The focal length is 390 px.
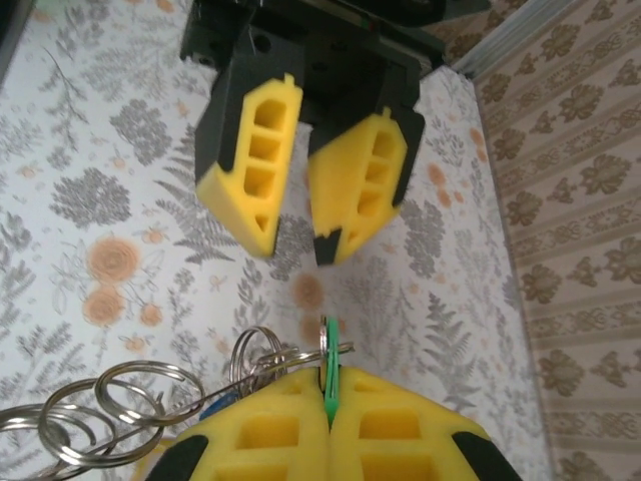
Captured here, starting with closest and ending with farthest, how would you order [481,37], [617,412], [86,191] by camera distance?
[86,191] → [617,412] → [481,37]

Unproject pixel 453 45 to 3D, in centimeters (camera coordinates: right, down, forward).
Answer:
(27.8, -41.7, 83.1)

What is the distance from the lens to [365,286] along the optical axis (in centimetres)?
47.9

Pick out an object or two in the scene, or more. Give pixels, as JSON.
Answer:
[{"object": "green key", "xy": [332, 351]}]

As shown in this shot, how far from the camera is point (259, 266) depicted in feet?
1.357

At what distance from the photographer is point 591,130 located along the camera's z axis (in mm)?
631

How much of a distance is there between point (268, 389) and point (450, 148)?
0.674 metres

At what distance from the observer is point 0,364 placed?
278 millimetres

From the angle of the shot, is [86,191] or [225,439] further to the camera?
[86,191]

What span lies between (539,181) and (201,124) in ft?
2.267

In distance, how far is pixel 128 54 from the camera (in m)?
0.415

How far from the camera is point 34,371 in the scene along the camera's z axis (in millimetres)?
287

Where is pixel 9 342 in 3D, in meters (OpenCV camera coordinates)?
(-0.231, 0.075, 0.285)

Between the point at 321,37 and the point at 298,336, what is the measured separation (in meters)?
0.321

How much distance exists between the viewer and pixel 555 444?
582 millimetres

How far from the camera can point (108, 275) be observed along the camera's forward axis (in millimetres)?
334

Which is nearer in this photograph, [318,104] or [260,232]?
[260,232]

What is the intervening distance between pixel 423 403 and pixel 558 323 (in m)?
0.656
